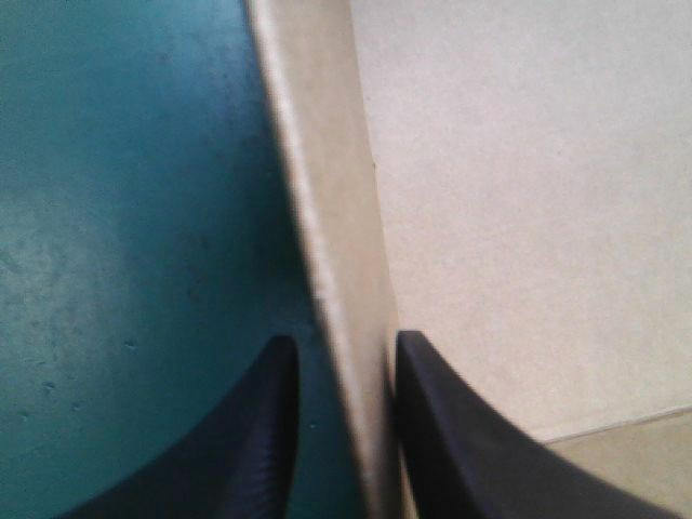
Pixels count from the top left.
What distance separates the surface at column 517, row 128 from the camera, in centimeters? 18.2 cm.
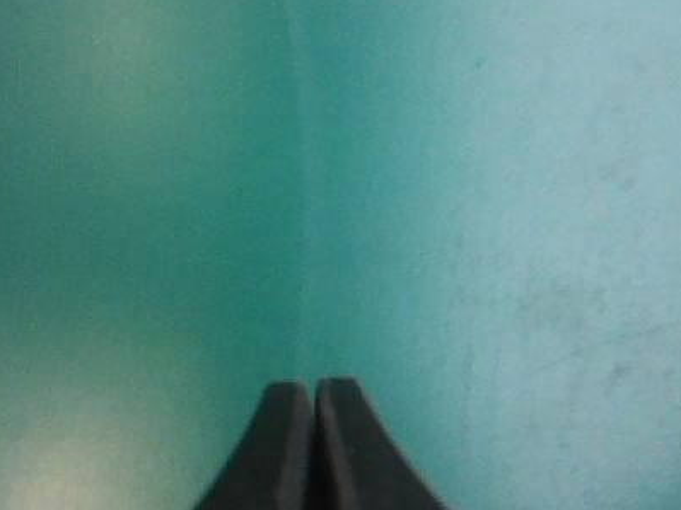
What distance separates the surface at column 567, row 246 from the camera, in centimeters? 35.6 cm.
